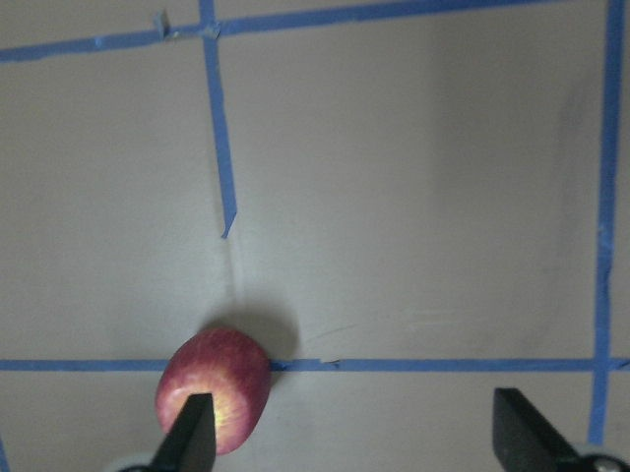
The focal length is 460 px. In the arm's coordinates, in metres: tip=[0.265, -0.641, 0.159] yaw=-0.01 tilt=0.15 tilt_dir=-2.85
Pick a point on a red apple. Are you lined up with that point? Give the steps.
Red apple: pixel (221, 363)
Spot straight below the gripper: (367, 284)
Error right in the image ~ -0.092 m
Error up in the image ~ -0.043 m
Image right, in the arm's axes = (cos(yaw), sin(yaw)) = (cos(-0.01), sin(-0.01)) = (1.000, -0.010)
Image up, in the arm's axes = (-sin(yaw), cos(yaw)) = (0.010, 1.000)
Move = error right * image right + error up * image up = -0.092 * (1.000, -0.010) + (-0.043) * (0.010, 1.000) = (-0.092, -0.042) m
Goal = tip + move = (0.265, -0.641) + (-0.092, -0.042) = (0.173, -0.683) m
Distance to move = sqrt((-0.092)**2 + (-0.042)**2) = 0.101 m
Lined up (within 0.02 m)? 0.101 >= 0.02, so no
